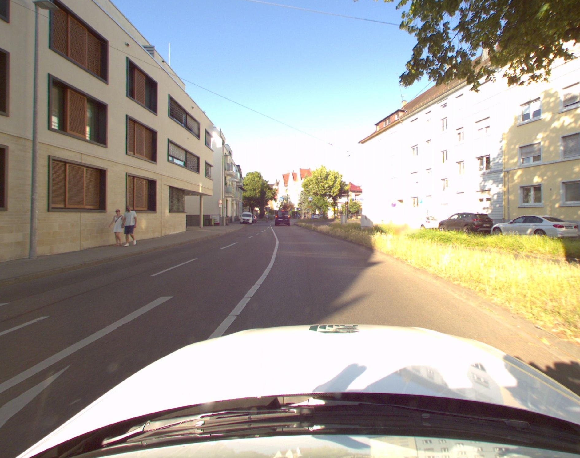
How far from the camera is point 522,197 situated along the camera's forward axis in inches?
780

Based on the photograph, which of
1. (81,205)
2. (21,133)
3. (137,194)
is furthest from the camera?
(137,194)

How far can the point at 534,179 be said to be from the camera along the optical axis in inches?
740

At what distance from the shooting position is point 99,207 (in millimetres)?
15261

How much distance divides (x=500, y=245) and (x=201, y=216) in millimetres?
26855

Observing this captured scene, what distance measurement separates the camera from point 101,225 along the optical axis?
1512 centimetres

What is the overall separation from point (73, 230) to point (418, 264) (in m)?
13.5

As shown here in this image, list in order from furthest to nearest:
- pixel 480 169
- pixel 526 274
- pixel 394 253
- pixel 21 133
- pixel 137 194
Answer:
pixel 480 169, pixel 137 194, pixel 21 133, pixel 394 253, pixel 526 274

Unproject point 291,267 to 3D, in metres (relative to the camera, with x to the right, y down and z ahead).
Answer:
(0.11, 1.09, 8.75)

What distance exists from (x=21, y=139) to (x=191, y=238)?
9904mm

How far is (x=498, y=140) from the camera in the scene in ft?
70.6

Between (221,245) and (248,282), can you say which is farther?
(221,245)

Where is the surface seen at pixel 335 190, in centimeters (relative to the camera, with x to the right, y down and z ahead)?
(1010, -823, 6323)

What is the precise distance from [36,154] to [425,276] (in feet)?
43.2

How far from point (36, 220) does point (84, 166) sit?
3.37 metres

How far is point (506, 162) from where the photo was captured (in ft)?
68.7

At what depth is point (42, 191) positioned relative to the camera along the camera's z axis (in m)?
12.1

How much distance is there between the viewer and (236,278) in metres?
7.57

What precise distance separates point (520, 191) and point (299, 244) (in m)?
17.6

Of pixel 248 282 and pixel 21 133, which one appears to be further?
pixel 21 133

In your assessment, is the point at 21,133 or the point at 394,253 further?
the point at 21,133

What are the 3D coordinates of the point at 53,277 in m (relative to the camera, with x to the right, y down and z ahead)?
(-6.37, 1.27, 9.24)

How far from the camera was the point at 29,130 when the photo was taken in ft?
37.7
